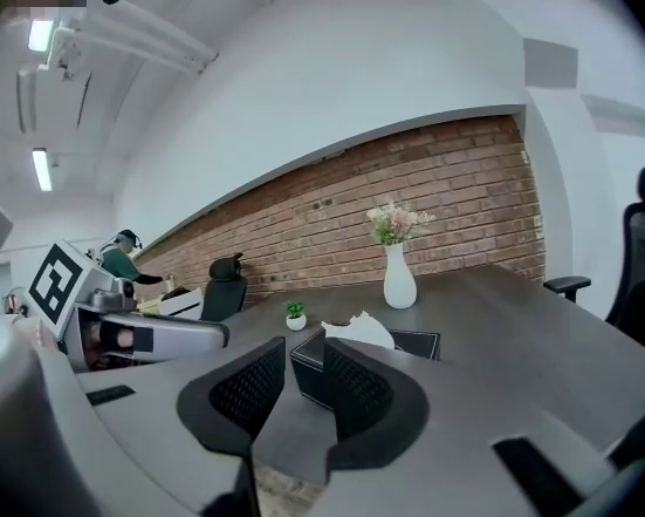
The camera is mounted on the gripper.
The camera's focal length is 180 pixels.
What's the straight distance from the spot at pixel <374, 100> over to the box at <418, 347>?

Around 900mm

What's the straight distance from the spot at pixel <458, 279> over to the spot at pixel <355, 225>?

Around 515mm

What's the straight distance from the spot at pixel <146, 229> over to the spot at pixel <472, 224>?

Around 2857mm

What's the straight distance from the spot at pixel <260, 408> over to the spot at pixel <192, 164>?

Around 1558mm

Find the distance between the box at <418, 347> and the camera.

Around 222mm

As seen in the photo, which lies farther from the camera: the spot at pixel <472, 224> or the spot at pixel <260, 408>?

The spot at pixel <472, 224>

Determine whether the spot at pixel <355, 225> is located at a distance greater than 500mm from the camera. True or false?

True

